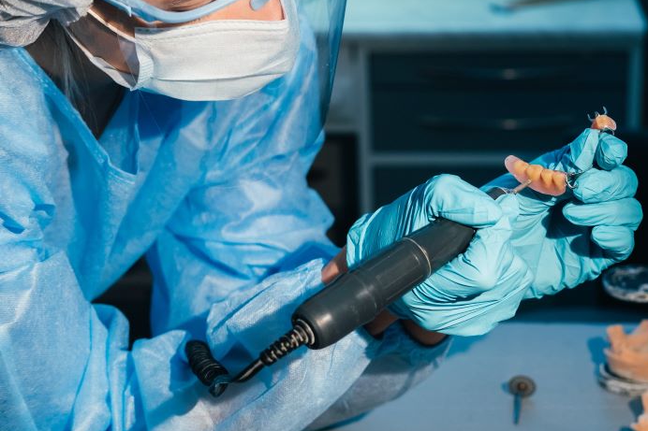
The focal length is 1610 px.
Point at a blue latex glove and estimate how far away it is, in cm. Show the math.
Position in the image: (462, 278)
Edge pixels: (392, 203), (512, 313)
Size in the image = √((512 − 392)² + (313 − 203)²) = 163 px
Real size ≈ 9.5 cm
Depth = focal length × real size / size in the image = 1610 × 9.5 / 163 = 93.8 cm
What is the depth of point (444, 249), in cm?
90.3
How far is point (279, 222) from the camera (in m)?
1.117
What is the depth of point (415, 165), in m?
1.990
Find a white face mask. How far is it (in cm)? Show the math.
Position in the image: (208, 56)
Edge pixels: (95, 65), (298, 43)
Size in the image = √((298 − 95)² + (65 − 43)²) = 204 px
Real size ≈ 12.5 cm
Depth = focal length × real size / size in the image = 1610 × 12.5 / 204 = 98.7 cm
